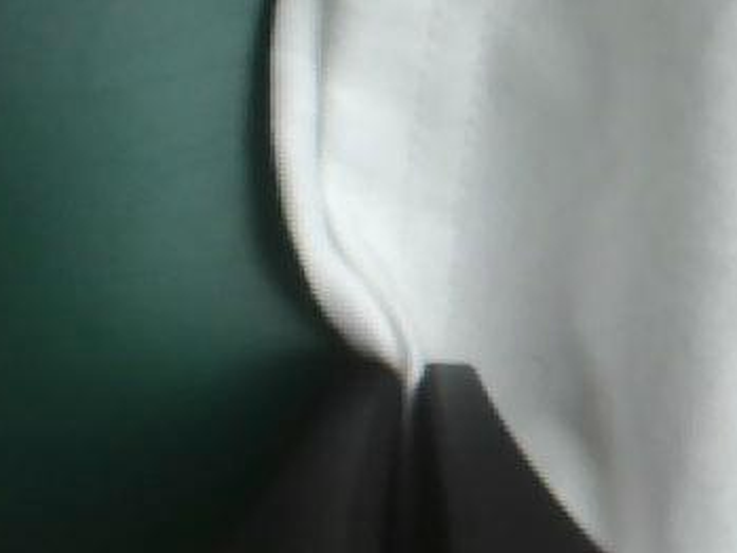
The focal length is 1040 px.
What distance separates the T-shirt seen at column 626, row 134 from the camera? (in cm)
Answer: Approximately 11.7 cm.
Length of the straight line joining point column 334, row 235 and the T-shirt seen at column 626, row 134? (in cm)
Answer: Approximately 3.5 cm.
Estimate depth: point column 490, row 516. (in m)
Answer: Approximately 0.086 m.
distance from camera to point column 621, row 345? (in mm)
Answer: Approximately 120 mm.
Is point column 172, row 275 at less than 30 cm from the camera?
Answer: Yes.
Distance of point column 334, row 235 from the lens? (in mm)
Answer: Approximately 114 mm.
